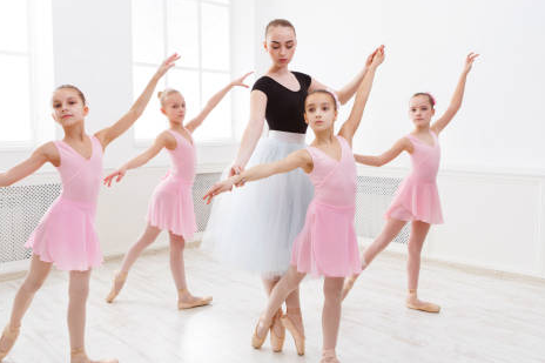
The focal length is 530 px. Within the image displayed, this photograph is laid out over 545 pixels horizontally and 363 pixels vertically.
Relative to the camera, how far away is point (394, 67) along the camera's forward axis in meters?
3.95

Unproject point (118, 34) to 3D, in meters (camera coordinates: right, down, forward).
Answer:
(-1.10, -1.04, 3.74)

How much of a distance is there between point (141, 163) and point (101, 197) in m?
1.23

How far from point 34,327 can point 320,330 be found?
1.34 m

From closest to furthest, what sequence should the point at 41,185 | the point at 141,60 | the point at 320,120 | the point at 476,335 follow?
the point at 320,120 < the point at 476,335 < the point at 41,185 < the point at 141,60

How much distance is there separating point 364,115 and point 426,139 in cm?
151

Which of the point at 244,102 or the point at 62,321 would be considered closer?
the point at 62,321

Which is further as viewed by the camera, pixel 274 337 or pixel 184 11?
pixel 184 11

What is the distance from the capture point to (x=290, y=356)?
2.17 m

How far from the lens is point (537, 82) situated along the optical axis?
331 centimetres

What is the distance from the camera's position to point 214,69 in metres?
4.74

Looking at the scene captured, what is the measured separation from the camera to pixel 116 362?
6.66 feet

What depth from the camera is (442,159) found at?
376 centimetres

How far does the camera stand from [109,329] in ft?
8.02

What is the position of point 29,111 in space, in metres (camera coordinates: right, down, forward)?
(-1.69, -0.49, 3.65)

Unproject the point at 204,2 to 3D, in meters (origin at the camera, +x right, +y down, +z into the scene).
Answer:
(-0.59, -1.56, 4.63)

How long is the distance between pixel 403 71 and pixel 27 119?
2.70 metres

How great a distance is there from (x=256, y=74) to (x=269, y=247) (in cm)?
299

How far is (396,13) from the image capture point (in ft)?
12.9

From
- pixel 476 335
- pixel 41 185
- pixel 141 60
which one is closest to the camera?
pixel 476 335

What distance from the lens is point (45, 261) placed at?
6.23ft

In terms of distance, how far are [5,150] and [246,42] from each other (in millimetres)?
2296

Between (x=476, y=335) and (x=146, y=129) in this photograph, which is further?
(x=146, y=129)
